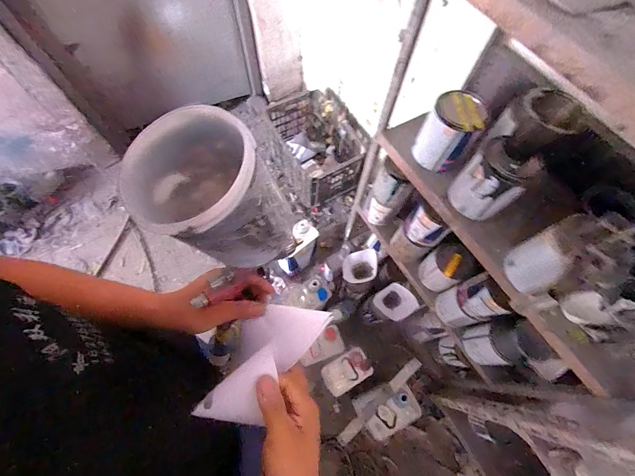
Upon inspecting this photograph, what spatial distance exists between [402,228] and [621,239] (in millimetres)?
479

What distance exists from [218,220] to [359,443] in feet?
4.269

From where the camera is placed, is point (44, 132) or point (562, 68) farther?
point (44, 132)

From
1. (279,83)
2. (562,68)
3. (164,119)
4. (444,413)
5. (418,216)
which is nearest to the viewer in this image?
(164,119)

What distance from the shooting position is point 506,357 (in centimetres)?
73.1

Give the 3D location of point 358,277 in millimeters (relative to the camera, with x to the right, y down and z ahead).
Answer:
(151, 144, 1051)

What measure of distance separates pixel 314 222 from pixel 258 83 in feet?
3.049

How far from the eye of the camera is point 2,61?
3.266ft

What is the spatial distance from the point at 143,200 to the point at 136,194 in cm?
4.9

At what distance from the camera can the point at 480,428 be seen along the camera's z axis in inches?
41.65

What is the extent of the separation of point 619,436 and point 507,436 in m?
0.699

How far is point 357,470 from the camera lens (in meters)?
1.108

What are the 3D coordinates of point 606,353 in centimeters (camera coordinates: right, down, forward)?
(49.8, 20.0, 49.6)

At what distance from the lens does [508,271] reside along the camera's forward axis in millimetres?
545

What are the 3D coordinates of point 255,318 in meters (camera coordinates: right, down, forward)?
(-0.079, 0.102, 0.366)

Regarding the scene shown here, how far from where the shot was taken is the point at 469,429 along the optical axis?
107.5 cm

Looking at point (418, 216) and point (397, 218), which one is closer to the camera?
point (418, 216)

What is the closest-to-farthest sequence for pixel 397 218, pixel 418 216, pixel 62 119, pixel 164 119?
pixel 164 119 < pixel 418 216 < pixel 397 218 < pixel 62 119

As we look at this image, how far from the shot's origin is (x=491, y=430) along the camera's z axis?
40.96 inches

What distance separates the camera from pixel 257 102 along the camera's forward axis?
180.6 centimetres

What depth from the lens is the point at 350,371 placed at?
1063 mm

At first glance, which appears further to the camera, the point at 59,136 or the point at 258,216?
the point at 59,136

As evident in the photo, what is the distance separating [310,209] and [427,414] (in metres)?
1.051
